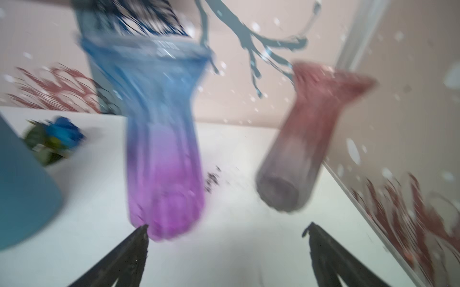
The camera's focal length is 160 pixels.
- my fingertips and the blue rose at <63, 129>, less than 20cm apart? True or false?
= false
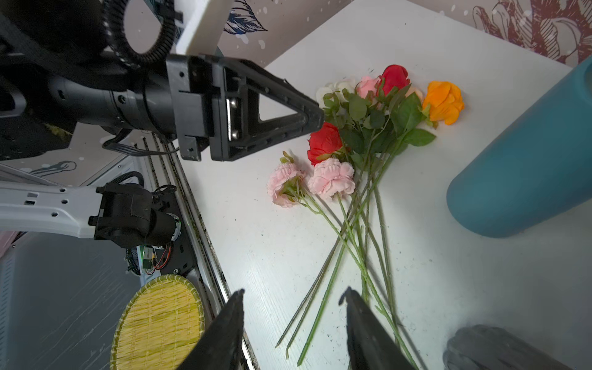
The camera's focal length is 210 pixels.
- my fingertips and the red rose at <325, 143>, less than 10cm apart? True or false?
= false
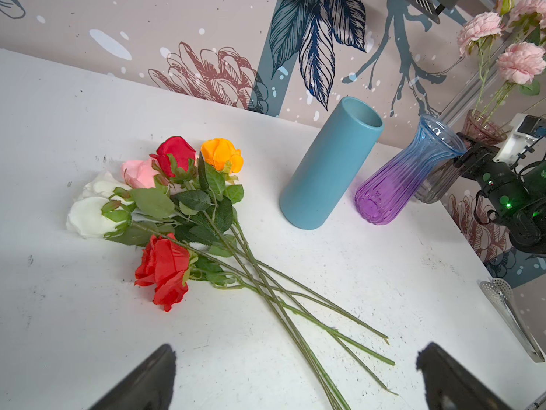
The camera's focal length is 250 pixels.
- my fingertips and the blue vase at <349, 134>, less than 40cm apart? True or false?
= true
